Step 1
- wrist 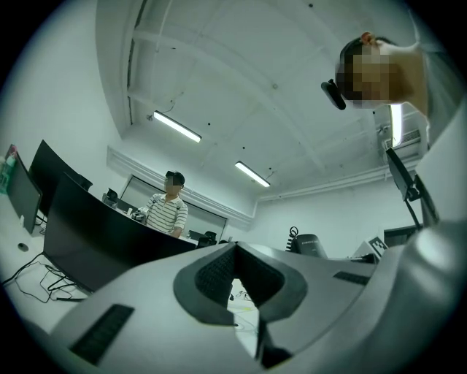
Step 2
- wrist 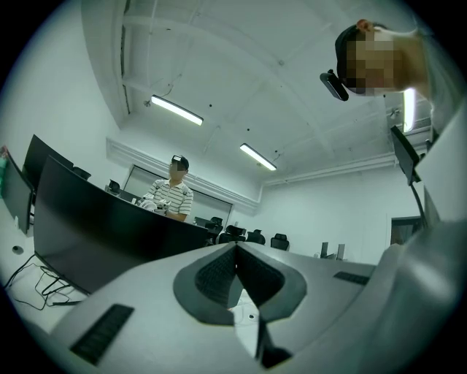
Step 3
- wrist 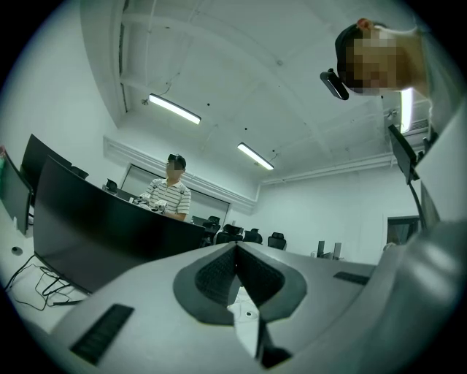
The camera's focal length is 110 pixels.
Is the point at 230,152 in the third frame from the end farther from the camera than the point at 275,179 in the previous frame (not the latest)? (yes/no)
no
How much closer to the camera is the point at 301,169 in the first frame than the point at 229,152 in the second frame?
0.7 m
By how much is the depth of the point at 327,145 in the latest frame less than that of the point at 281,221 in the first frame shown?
1.1 m
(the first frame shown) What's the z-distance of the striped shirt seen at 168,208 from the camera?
1.1 m
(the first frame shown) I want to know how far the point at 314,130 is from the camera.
1.8 m
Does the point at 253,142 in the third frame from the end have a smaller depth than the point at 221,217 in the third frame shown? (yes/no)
yes
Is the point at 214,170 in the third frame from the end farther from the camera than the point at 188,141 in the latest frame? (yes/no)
yes
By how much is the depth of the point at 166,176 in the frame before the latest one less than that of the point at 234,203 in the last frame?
1.1 m
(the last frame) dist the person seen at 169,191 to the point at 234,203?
3.1 m
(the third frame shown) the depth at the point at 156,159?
2.5 m
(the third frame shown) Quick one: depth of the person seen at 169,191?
1.0 m
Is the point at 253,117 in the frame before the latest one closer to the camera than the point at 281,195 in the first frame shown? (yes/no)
yes
